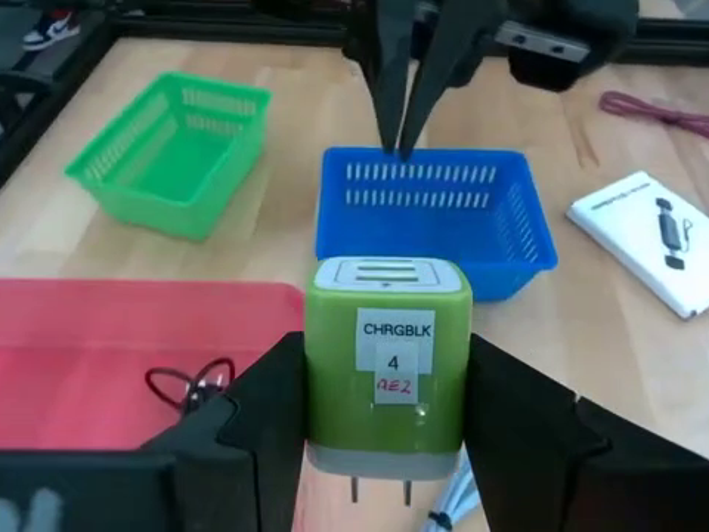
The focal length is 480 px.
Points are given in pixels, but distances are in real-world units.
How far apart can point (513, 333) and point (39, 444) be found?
0.315 m

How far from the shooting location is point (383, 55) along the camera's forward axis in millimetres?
220

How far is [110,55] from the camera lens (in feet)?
1.812

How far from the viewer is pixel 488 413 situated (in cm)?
8.3

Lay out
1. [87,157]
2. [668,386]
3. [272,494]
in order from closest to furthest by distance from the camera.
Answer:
[272,494] → [668,386] → [87,157]

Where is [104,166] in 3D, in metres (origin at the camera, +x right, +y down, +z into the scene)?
(-0.204, -0.081, 0.375)

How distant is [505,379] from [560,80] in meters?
0.239

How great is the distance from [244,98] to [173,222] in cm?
13.9

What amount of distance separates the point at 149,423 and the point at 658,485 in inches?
11.69

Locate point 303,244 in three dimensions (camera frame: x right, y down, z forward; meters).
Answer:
(-0.042, -0.017, 0.384)

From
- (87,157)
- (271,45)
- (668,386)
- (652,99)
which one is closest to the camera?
(668,386)

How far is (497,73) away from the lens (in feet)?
1.804

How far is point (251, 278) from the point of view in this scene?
1.184 feet

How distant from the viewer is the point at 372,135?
47.4cm

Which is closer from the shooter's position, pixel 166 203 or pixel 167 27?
pixel 166 203

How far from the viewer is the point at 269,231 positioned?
0.392 meters

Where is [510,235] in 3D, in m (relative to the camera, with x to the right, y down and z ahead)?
(0.116, -0.023, 0.367)

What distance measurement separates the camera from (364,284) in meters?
0.090

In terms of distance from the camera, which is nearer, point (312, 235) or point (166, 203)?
point (166, 203)

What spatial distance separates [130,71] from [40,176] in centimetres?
18.1

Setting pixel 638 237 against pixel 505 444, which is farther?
pixel 638 237

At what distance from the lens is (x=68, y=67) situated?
0.506 meters

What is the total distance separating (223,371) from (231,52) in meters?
0.423
